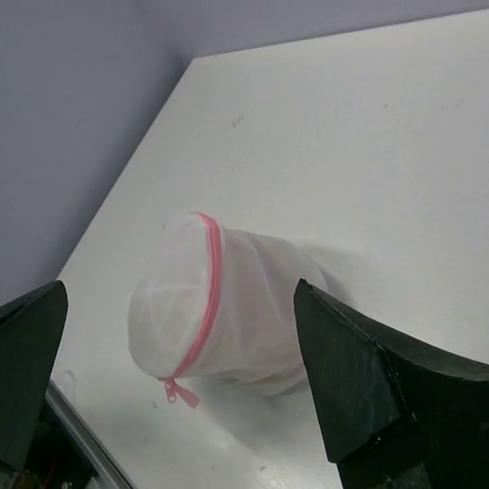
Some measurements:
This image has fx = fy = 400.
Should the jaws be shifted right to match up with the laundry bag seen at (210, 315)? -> Yes.
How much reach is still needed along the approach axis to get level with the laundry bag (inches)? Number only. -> 3.1
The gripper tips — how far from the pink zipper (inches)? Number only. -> 14.8
